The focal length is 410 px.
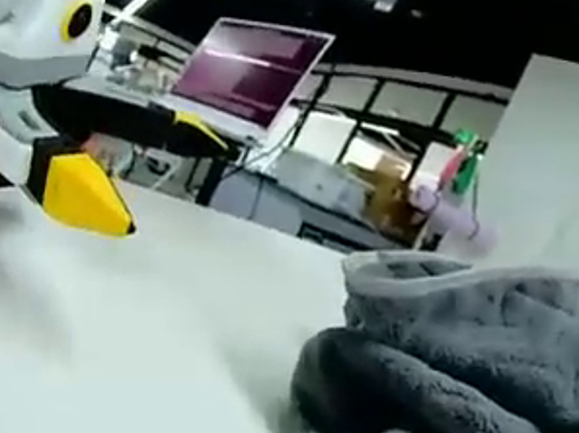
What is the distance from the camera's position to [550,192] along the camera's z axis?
2.392m

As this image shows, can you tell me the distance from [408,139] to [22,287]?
14.753ft

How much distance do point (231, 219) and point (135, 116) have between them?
0.390m

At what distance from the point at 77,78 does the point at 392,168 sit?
14.295 feet

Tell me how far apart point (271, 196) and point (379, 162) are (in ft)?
7.981

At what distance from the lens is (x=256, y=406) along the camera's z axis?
172 mm

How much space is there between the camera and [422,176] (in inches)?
161.28

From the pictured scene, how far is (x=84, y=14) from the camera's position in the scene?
0.686 ft

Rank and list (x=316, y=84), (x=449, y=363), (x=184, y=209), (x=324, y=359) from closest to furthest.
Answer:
1. (x=449, y=363)
2. (x=324, y=359)
3. (x=184, y=209)
4. (x=316, y=84)

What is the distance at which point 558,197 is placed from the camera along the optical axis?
7.696 feet

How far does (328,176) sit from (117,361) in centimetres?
235.2

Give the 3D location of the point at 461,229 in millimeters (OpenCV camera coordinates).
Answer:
(1041, 56, 2376)

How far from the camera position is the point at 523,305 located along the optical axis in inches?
6.28

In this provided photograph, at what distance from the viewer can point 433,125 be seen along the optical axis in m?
4.165

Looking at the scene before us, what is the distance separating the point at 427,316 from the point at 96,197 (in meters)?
0.148

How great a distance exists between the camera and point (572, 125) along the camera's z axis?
2.380 metres

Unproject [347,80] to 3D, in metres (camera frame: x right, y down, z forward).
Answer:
(0.727, -1.858, 5.373)

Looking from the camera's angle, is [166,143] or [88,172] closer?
[88,172]

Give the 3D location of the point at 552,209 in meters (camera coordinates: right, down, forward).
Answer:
(1.725, -0.112, 2.356)

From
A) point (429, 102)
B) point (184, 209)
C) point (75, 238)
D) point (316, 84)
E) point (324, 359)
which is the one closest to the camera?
point (324, 359)

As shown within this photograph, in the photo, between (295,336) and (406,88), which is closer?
(295,336)

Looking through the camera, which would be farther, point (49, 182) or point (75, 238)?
point (75, 238)

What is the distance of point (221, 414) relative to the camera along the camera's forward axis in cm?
15.5
